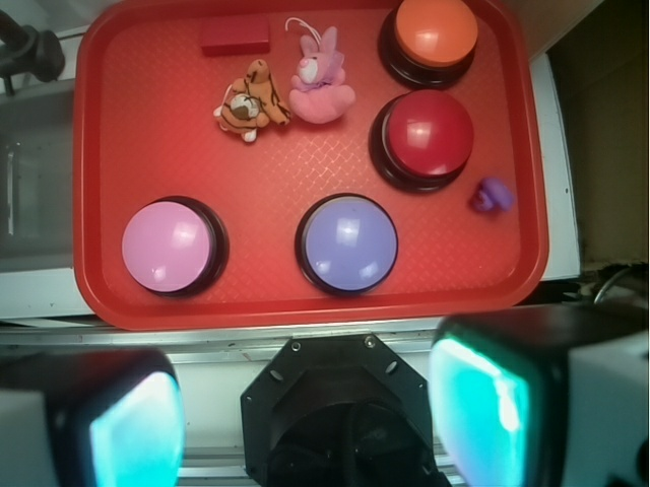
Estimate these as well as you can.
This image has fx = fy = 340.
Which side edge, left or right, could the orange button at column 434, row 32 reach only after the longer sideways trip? left
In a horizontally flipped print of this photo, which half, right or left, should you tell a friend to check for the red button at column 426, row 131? left
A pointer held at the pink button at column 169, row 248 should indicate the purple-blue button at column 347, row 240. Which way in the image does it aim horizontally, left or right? right
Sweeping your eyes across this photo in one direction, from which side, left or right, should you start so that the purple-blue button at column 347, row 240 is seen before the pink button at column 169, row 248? right
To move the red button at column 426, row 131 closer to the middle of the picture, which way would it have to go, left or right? left
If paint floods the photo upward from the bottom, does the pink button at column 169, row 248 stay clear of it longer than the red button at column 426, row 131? no
